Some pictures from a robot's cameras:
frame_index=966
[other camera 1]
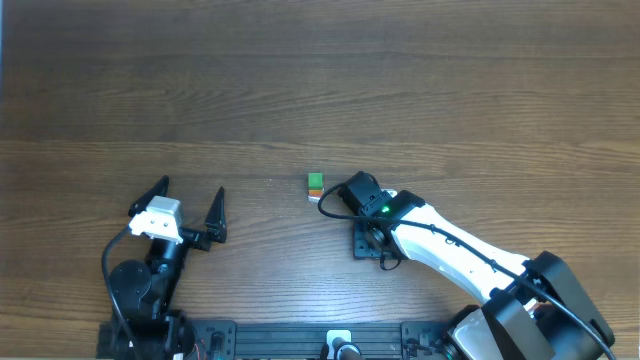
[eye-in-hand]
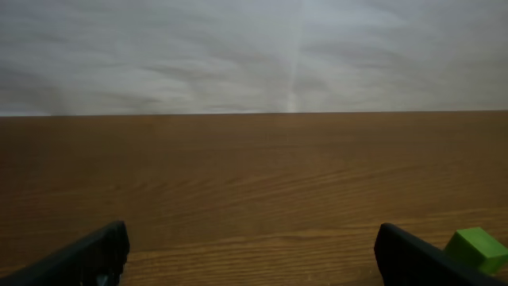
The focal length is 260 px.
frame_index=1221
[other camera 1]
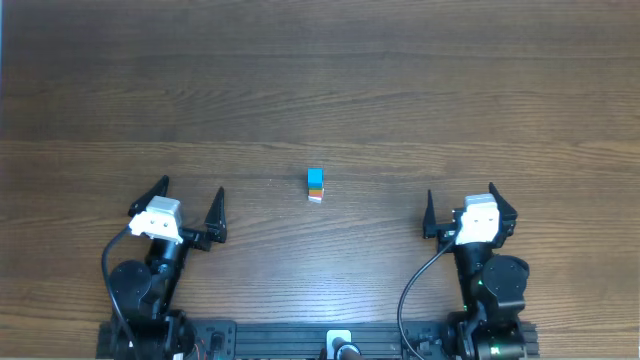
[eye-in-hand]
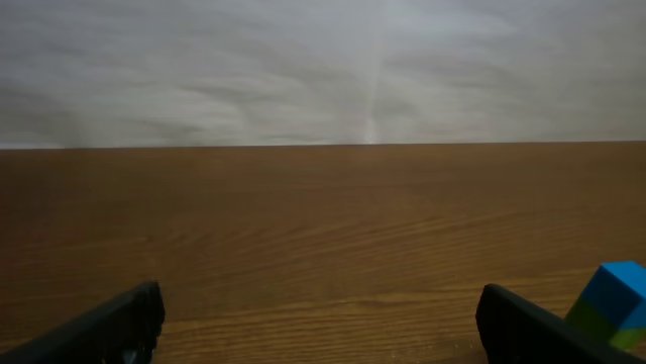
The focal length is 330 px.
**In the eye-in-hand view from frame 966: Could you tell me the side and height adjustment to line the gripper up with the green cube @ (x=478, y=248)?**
right 18.1 cm and down 9.4 cm

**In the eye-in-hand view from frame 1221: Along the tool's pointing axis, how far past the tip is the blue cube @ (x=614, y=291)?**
roughly 7.5 cm

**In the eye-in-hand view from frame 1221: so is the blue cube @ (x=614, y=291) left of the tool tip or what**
nope

